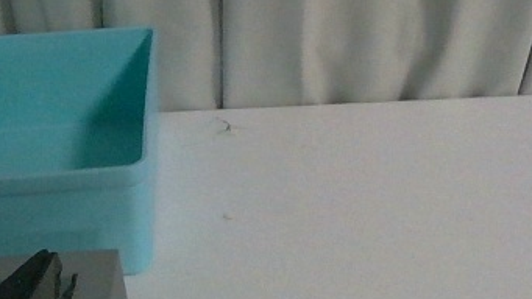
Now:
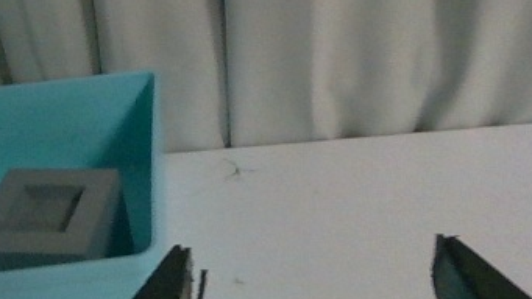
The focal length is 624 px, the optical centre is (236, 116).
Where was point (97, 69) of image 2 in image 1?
[99, 26]
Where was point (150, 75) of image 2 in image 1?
[149, 31]
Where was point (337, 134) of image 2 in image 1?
[325, 99]
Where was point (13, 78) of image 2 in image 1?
[18, 29]
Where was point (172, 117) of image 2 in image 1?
[168, 76]
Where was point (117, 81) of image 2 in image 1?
[117, 35]
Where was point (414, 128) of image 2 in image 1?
[399, 96]
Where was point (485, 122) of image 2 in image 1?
[467, 93]
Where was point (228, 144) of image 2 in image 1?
[221, 105]
